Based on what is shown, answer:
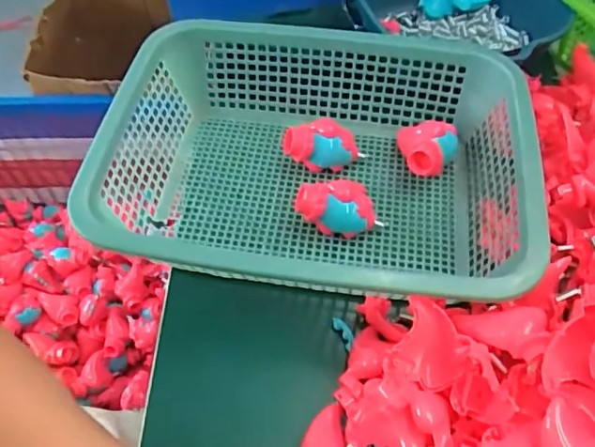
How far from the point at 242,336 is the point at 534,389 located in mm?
230

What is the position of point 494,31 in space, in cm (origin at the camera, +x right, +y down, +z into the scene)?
(22.6, -22.1, 62.3)

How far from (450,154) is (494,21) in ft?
0.713

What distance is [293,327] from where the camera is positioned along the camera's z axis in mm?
458

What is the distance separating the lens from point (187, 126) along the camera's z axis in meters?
0.551

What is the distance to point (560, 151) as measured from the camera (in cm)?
50.6

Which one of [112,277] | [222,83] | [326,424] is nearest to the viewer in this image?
[326,424]

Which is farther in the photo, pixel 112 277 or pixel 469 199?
pixel 112 277

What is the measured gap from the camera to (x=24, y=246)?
3.273 feet

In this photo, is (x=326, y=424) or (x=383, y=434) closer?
(x=383, y=434)

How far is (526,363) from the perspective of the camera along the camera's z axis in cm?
34.8

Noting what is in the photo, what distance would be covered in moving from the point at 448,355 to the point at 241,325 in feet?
0.585

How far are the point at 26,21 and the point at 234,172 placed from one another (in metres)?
1.569

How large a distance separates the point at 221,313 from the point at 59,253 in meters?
0.601

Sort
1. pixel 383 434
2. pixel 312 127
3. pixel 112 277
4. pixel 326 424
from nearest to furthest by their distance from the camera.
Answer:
pixel 383 434, pixel 326 424, pixel 312 127, pixel 112 277

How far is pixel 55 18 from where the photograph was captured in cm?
123.1

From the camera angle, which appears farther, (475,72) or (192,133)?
(192,133)

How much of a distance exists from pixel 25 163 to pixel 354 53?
844 millimetres

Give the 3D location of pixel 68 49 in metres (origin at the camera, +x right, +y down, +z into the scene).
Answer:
(-0.537, -0.407, 1.268)

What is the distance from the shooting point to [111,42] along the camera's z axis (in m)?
1.266

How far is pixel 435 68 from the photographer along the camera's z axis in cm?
51.3

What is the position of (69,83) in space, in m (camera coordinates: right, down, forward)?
(-0.423, -0.261, 1.008)

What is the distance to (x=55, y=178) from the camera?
1141 mm
